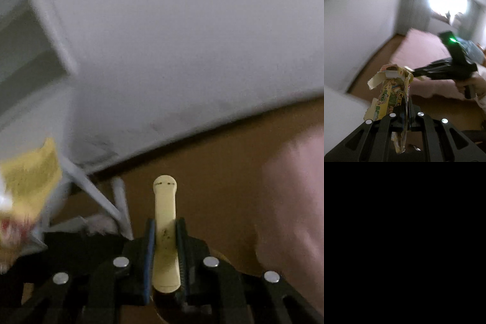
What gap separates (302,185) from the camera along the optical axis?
1.354 ft

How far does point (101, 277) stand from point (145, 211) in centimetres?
91.3

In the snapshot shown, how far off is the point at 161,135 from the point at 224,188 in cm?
42.1

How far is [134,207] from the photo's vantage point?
98.4 cm

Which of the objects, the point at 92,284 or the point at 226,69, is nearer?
the point at 92,284

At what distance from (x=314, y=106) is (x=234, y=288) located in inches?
64.66

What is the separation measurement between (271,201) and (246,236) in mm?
309

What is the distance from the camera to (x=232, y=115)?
109.5 cm

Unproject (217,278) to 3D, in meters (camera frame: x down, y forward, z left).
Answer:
(0.046, 0.066, -0.022)

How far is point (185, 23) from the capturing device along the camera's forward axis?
0.608 metres

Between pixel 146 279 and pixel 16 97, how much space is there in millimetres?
800

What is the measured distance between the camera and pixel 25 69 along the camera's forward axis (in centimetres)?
41.5

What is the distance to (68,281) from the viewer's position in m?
0.061

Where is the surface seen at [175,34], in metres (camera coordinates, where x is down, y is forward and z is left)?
(-0.487, 0.635, -0.048)

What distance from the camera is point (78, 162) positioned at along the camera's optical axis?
980 millimetres

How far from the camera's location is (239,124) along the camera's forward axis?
3.835 ft

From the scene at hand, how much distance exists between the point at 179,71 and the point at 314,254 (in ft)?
2.649

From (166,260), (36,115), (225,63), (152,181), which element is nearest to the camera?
(166,260)

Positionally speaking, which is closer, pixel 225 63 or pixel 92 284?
pixel 92 284

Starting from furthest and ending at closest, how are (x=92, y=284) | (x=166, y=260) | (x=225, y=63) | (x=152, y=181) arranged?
(x=152, y=181)
(x=225, y=63)
(x=166, y=260)
(x=92, y=284)

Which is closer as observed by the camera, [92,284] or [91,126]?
[92,284]

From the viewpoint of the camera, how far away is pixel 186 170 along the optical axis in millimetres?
1054

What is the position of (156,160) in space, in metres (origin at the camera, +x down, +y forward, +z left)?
(-0.011, 1.139, 0.033)
